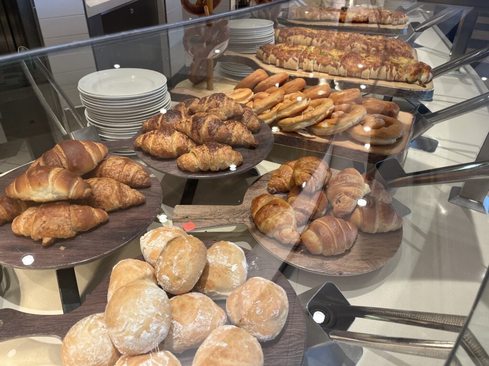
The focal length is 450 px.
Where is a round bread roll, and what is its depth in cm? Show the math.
Pixel: (138, 317)
Endpoints: (126, 353), (149, 281)
Apparent size = sqrt((149 - 126)^2 + (353 - 281)^2) = 76 px
Physical size ≈ 9.0 cm
Distance = focal length * physical size / apparent size = 450 * 9.0 / 76 = 53.3 cm
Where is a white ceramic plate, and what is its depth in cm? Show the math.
Pixel: (122, 83)
Endpoints: (78, 85), (166, 81)
Apparent size = sqrt((166 - 78)^2 + (85 - 81)^2) = 88 px
Physical size ≈ 18.0 cm
Distance = focal length * physical size / apparent size = 450 * 18.0 / 88 = 92.0 cm
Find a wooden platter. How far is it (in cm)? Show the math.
Pixel: (296, 257)
Endpoints: (176, 206), (391, 257)
Apparent size = sqrt((391 - 176)^2 + (257 - 206)^2) = 221 px
Physical size ≈ 35.3 cm
Distance = focal length * physical size / apparent size = 450 * 35.3 / 221 = 71.9 cm
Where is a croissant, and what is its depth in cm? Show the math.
Pixel: (57, 220)
Endpoints: (12, 226), (107, 215)
Apparent size = sqrt((107 - 12)^2 + (226 - 215)^2) = 96 px
Physical size ≈ 14.5 cm
Distance = focal length * physical size / apparent size = 450 * 14.5 / 96 = 68.0 cm
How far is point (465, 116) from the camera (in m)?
0.919
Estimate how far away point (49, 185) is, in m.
0.675
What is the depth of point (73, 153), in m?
0.734
